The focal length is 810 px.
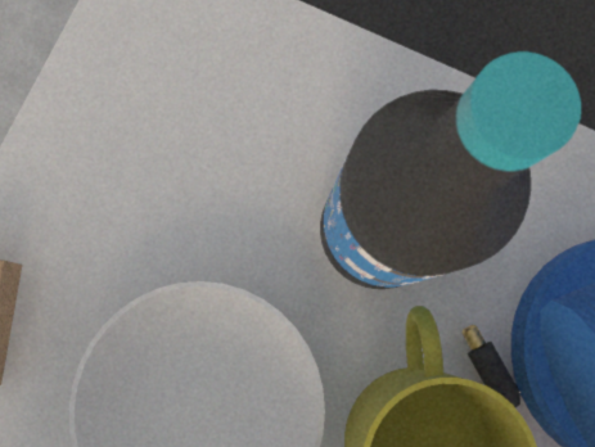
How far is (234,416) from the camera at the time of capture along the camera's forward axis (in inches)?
19.61

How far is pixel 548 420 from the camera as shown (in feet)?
1.56

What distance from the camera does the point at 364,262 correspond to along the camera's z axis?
1.299ft

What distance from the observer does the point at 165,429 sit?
496 mm
